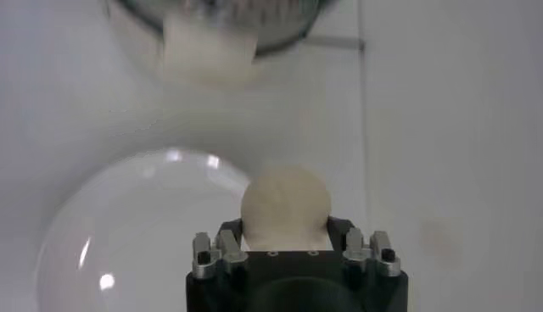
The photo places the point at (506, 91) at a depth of 351 millimeters.
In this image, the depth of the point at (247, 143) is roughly 467 millimeters.
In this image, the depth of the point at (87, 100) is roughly 381 millimeters.
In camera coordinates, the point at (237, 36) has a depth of 260 millimeters.
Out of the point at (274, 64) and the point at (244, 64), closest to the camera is the point at (244, 64).
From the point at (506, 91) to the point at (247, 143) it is 363 millimeters.
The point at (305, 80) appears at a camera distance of 519 millimeters.
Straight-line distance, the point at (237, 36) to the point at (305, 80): 278 millimeters.
